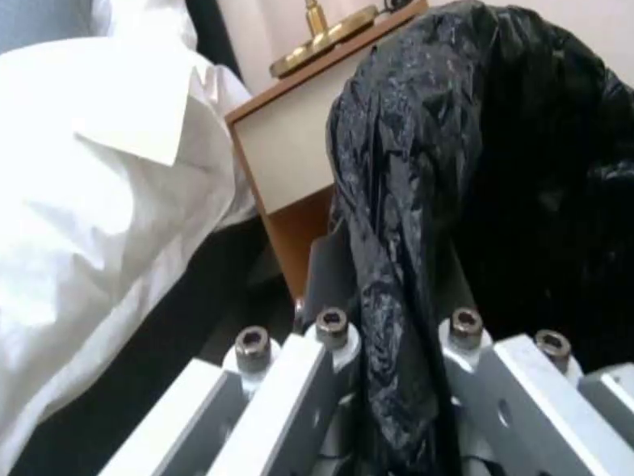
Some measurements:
### How much extra distance from the camera does the point at 65,81 have compared with the point at 44,390 in centimeters? Format: JSON
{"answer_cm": 11.8}

### How much extra distance from the camera does the point at 81,0 have compared with the point at 23,163 in centimeters? Format: JSON
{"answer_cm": 34.0}

### How much extra distance from the camera does the point at 73,63 have compared with the point at 55,401 in centimeters? Format: JSON
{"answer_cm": 12.2}

### Estimate the real-world distance between the point at 44,390 and the point at 55,401. Report lengths in centimeters. Format: JSON
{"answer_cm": 1.2}

### How far back from the lens is the point at 54,373 in centimeters? Format: JSON
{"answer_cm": 40.8}

### How far do you reckon the point at 65,81 is from the point at 54,373 in centimeters? Format: JSON
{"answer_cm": 27.7}

